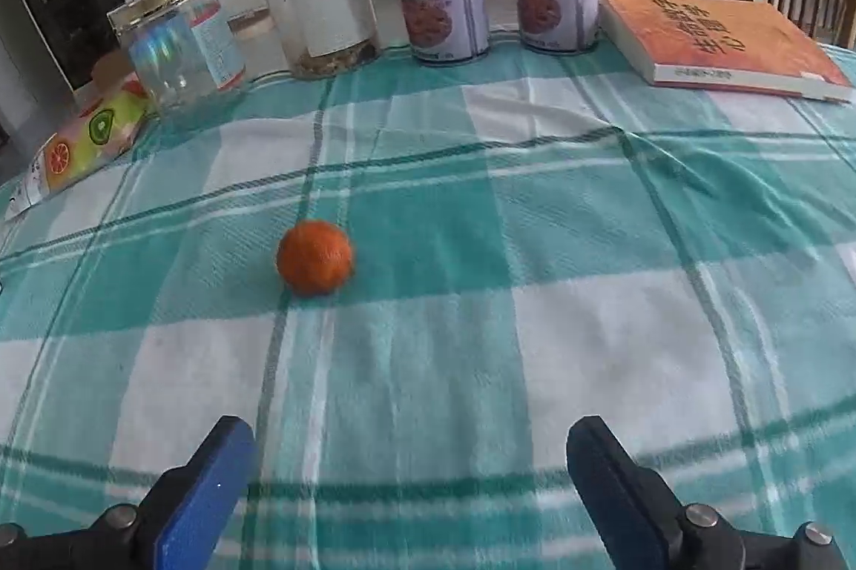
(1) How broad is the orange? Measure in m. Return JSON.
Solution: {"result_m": 0.033}
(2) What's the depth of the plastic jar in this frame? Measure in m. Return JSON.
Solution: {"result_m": 0.289}
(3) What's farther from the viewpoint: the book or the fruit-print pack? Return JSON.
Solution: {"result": "fruit-print pack"}
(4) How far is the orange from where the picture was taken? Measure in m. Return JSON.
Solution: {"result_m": 0.181}
